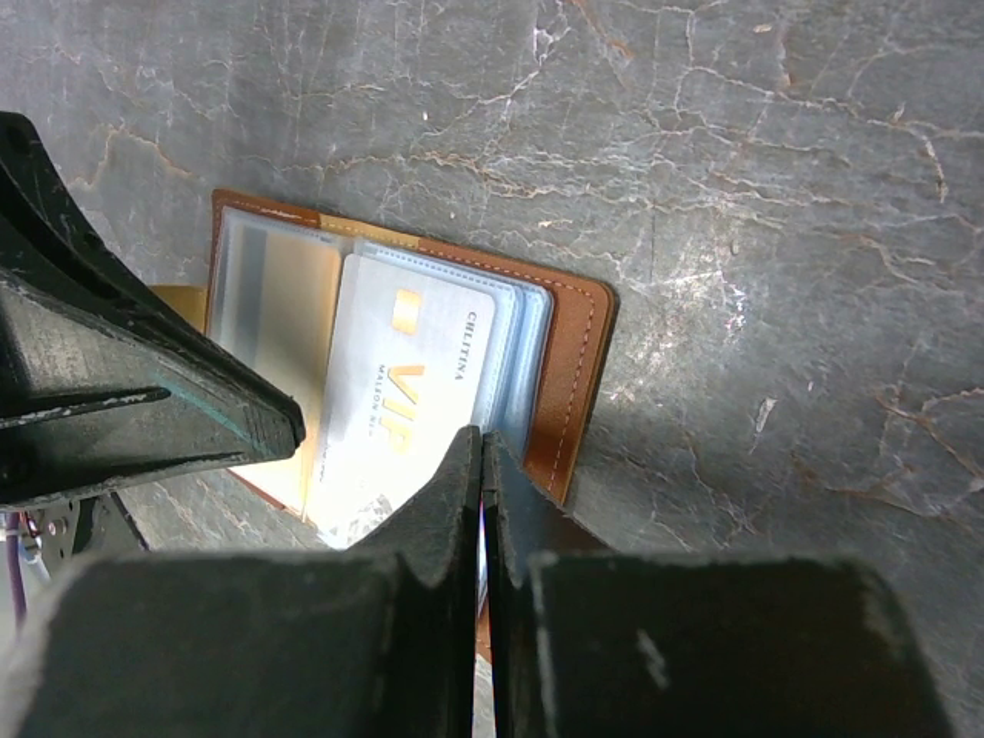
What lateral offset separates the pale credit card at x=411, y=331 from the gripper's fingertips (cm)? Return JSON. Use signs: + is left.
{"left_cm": 1.8}
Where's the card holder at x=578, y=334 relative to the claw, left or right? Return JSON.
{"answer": "right"}
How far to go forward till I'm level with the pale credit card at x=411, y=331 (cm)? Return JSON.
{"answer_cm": 2.9}
